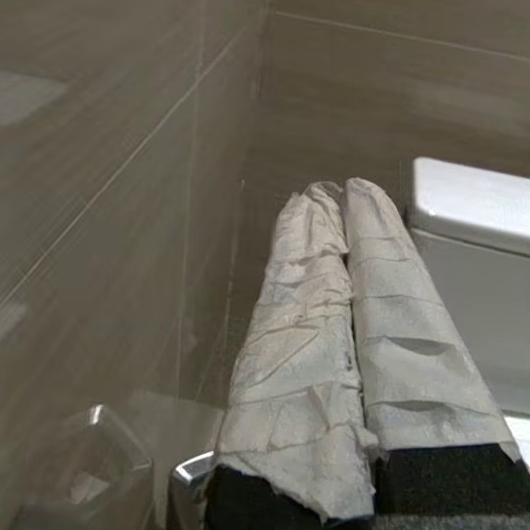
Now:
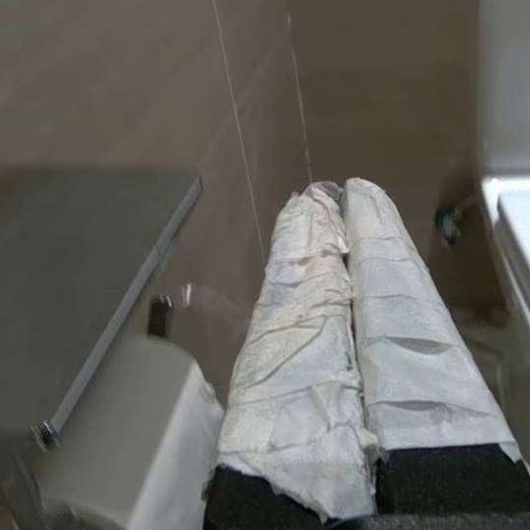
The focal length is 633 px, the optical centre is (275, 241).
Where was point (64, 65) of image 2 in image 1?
[69, 394]
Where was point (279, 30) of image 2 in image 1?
[232, 201]
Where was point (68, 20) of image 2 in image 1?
[79, 357]
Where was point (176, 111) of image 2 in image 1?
[137, 351]
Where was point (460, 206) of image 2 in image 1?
hidden
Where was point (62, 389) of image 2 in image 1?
out of view
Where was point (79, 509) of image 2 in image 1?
out of view
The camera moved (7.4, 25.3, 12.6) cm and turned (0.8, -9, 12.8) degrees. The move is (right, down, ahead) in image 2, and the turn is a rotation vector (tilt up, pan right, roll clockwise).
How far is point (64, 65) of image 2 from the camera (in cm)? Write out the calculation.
Same point in image 1: (69, 394)
Lens distortion: small
With the camera's turn undone = (69, 394) rotated by (-0.8, 9, -12.8) degrees = (211, 428)
Parallax in y = 428 - 65 = 363 px
Pixels from centre = 428 - 241 = 187 px
Depth = (focal length · move down - pixels from centre · move ahead) / parallax = (633 · 25.3 - 187 · 12.6) / 363 = (16014.9 - 2356.2) / 363 = 13658.7 / 363 = 37.6 cm
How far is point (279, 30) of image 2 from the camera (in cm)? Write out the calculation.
Same point in image 1: (232, 201)
Lens distortion: small
With the camera's turn undone = (232, 201) rotated by (-0.8, 9, -12.8) degrees = (324, 209)
Parallax in y = 209 - 30 = 179 px
Pixels from centre = 209 - 241 = -32 px
Depth = (focal length · move down - pixels from centre · move ahead) / parallax = (633 · 25.3 - (-32) · 12.6) / 179 = (16014.9 - (-403.2)) / 179 = 16418.1 / 179 = 91.7 cm
